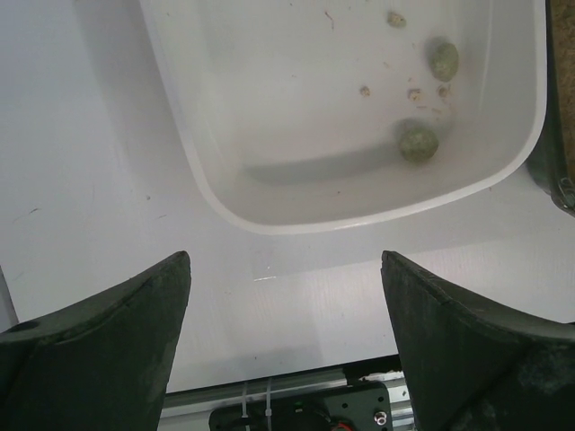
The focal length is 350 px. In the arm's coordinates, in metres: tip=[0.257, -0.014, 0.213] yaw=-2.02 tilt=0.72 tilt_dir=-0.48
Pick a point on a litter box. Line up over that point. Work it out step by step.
Litter box: pixel (290, 92)
Spot straight below the gripper: (282, 209)
Gap right in the image ≈ 0.008 m
Gap up in the image ≈ 0.105 m
Image right, in the arm's axes = (cos(yaw), sin(yaw)) = (cos(-2.02), sin(-2.02)) = (-0.434, -0.901)
Image up, in the arm's axes = (-sin(yaw), cos(yaw)) = (0.901, -0.434)
Move = gap right × image right + gap up × image up = 0.008 × (-0.434, -0.901) + 0.105 × (0.901, -0.434) = (0.091, -0.053) m
Goal = tip + move = (0.257, -0.014) + (0.091, -0.053) = (0.348, -0.067) m
Length of the move = √(0.091² + (-0.053)²) = 0.105 m
Lined up already (within 0.02 m)? 0.105 ≥ 0.02, so no
